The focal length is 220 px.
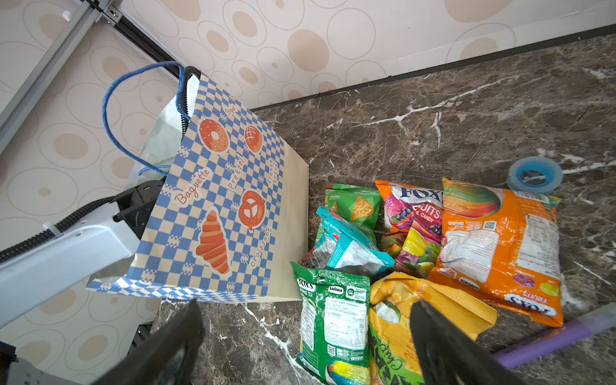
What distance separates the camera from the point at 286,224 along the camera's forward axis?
35.8 cm

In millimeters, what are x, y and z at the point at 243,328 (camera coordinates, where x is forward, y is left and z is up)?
(454, 135, -273)

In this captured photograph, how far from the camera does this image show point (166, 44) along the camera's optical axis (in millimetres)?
628

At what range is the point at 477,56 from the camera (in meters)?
0.405

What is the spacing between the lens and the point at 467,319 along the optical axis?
9.20 inches

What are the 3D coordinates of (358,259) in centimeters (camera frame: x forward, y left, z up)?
(31.5, -7.4, -9.5)

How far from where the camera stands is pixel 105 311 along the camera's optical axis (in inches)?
23.43

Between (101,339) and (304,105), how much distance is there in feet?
2.713

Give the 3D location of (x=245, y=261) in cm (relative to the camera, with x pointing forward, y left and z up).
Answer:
(26.7, 7.7, -8.3)

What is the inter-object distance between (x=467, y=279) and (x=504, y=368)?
0.867 feet

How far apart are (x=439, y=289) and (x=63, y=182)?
2.633ft

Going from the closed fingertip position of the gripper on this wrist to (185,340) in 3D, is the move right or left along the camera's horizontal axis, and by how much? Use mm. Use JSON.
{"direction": "left", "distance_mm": 45}

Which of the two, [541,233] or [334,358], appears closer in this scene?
[541,233]

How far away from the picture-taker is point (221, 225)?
0.250 metres

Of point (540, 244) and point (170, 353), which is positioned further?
point (540, 244)

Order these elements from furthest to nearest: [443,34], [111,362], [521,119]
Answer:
[111,362] → [443,34] → [521,119]

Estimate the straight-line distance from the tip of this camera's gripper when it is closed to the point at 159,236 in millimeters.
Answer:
166

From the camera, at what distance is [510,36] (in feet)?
1.231

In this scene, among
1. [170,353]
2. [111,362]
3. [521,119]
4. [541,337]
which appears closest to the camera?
[170,353]

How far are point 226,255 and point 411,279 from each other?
0.226 metres

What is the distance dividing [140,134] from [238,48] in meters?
0.374

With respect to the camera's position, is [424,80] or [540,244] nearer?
[540,244]

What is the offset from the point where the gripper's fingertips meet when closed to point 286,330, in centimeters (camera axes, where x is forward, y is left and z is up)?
(30.7, 3.8, -19.5)

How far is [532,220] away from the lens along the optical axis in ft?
0.799

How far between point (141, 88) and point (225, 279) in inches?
26.56

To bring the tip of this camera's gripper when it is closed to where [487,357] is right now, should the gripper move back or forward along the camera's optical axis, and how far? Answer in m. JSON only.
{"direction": "back", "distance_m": 0.032}

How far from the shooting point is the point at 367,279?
28.7 centimetres
